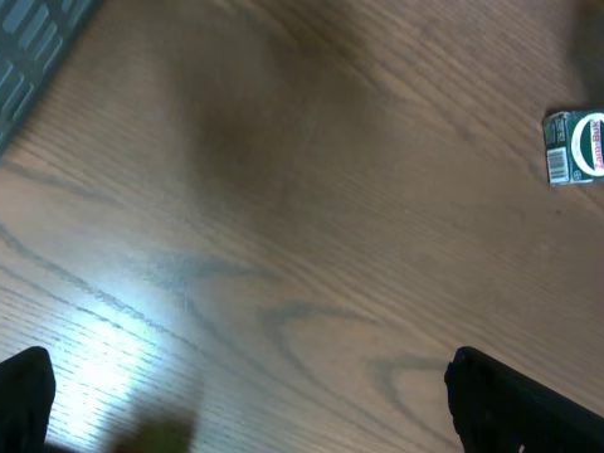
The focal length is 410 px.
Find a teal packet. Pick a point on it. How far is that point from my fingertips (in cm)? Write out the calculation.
Where the fingertips would meet: pixel (243, 371), depth ≈ 9.5 cm
Teal packet: pixel (584, 134), depth ≈ 35.6 cm
Forward = object depth - fingertip depth = 35.6 - 9.5 = 26.1 cm
Right of the fingertips ≈ 29.8 cm
Down from the fingertips ≈ -11.6 cm
Distance = sqrt(forward^2 + right^2 + down^2) = sqrt(26.1^2 + 29.8^2 + (-11.6)^2) = 41.3 cm
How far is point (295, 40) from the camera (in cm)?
34.3
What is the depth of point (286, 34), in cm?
34.1
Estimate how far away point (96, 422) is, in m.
0.323
